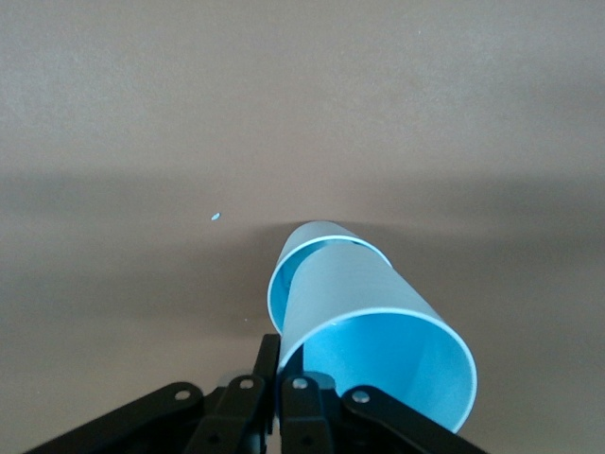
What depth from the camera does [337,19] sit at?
24.7cm

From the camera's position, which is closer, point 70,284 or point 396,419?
point 396,419

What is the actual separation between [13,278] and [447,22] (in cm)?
37.1

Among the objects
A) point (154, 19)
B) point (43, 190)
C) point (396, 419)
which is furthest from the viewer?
point (43, 190)

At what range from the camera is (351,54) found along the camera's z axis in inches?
9.95

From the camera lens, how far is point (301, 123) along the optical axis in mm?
262

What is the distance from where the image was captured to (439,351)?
0.503 ft

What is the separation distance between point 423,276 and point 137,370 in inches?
9.85

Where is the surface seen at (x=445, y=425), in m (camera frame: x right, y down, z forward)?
(0.053, 0.074, 0.138)

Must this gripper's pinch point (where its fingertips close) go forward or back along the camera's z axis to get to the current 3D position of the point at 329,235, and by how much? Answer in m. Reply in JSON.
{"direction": "forward", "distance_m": 0.069}

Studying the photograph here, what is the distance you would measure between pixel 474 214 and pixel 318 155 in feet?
0.432

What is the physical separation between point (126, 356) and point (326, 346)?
0.629ft

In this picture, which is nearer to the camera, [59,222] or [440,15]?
[440,15]

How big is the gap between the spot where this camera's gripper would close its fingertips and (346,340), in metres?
0.055

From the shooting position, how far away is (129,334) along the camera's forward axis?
296 millimetres

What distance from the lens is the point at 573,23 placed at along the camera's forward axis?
0.840 feet

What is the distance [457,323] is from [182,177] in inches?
9.94

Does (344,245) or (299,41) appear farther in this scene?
(299,41)

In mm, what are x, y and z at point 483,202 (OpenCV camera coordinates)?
(139, -22, 285)

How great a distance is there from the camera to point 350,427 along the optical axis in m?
0.106

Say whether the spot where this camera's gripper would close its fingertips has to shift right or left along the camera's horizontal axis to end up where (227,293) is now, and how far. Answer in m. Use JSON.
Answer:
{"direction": "left", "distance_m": 0.052}

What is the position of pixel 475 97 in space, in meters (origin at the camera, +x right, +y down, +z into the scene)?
(0.124, -0.097, 0.265)

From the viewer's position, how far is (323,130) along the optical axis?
26.5cm

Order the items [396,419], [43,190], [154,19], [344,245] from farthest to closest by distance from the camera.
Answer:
[43,190] → [154,19] → [344,245] → [396,419]

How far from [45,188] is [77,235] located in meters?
0.040

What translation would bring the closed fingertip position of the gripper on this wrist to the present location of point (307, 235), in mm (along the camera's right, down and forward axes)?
(12, -59, 76)

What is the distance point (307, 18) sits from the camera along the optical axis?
245 millimetres
